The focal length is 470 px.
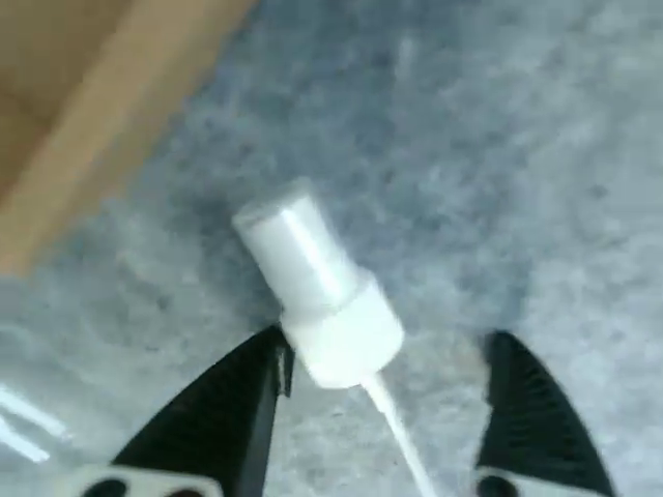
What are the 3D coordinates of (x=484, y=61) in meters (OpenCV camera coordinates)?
(0.027, -0.037, 0.091)

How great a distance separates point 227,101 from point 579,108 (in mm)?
71

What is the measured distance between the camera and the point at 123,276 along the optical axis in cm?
11.3

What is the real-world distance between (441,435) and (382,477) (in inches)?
0.91

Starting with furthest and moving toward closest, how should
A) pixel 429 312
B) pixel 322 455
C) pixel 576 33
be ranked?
1. pixel 322 455
2. pixel 429 312
3. pixel 576 33

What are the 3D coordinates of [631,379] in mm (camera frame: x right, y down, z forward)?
(74, 34, 121)

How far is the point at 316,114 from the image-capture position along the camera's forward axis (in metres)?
0.096

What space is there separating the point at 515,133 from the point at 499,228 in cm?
2.1

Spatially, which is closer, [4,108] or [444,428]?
[4,108]

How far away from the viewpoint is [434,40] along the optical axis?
0.090 m

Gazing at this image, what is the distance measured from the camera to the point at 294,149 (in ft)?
0.325

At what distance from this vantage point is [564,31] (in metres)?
0.089

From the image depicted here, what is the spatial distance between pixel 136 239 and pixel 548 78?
0.095 meters

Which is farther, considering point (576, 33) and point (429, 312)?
point (429, 312)

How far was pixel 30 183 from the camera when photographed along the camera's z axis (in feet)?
0.191

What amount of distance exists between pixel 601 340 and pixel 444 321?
0.129 ft

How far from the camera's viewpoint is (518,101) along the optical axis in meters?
0.094

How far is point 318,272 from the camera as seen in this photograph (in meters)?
0.092

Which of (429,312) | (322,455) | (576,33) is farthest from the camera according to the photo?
(322,455)

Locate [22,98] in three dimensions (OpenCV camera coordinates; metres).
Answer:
(-0.065, -0.031, 0.095)

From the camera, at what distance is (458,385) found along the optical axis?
123 mm

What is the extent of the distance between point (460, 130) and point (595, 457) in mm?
65

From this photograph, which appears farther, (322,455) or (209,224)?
(322,455)
